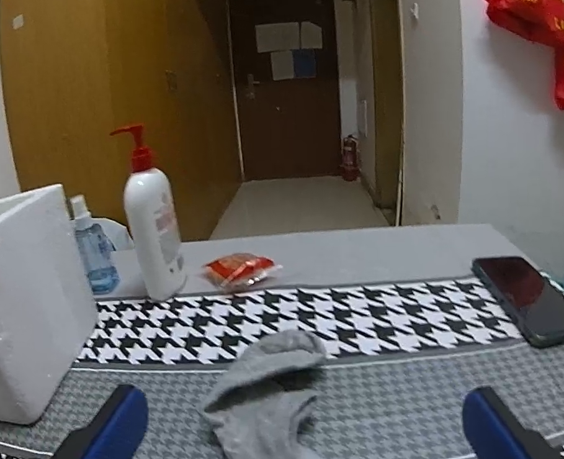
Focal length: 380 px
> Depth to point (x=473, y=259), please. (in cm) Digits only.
41.9
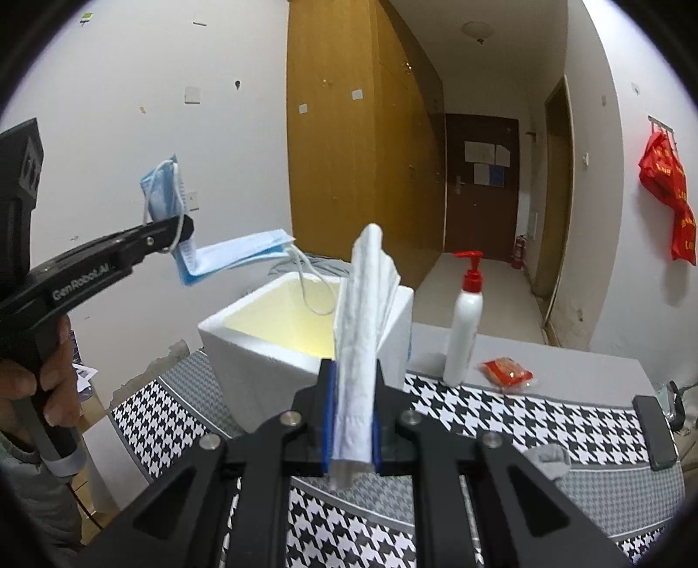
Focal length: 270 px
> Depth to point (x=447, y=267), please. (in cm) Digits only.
314.6
